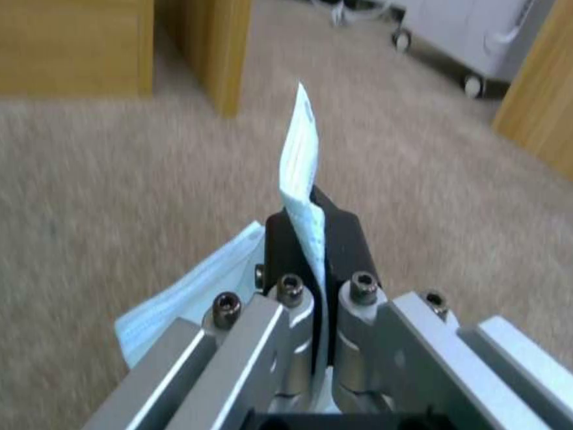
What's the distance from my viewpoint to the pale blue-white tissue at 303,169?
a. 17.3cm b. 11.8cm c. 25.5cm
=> b
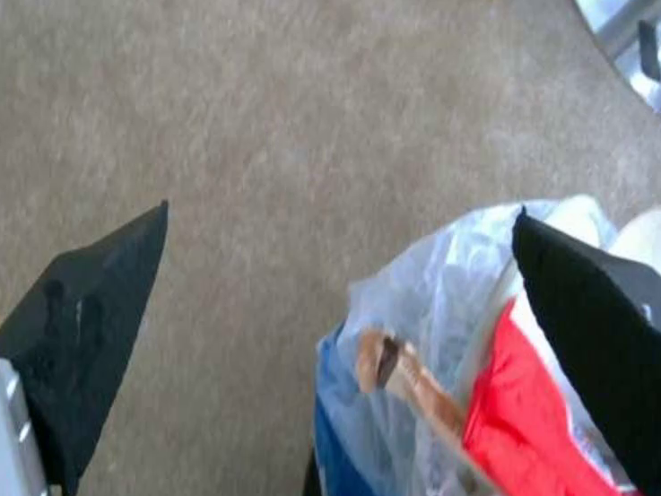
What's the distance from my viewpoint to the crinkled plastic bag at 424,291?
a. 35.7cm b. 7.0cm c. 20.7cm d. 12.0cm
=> c
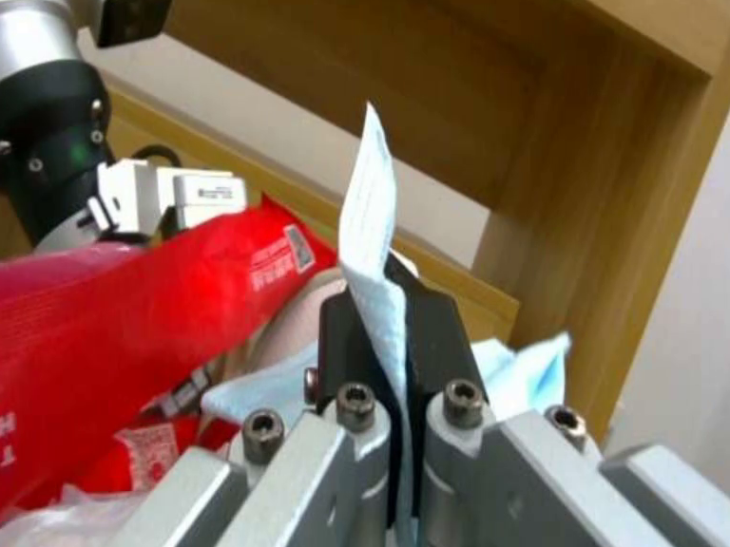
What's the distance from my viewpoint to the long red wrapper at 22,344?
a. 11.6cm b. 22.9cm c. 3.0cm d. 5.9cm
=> a
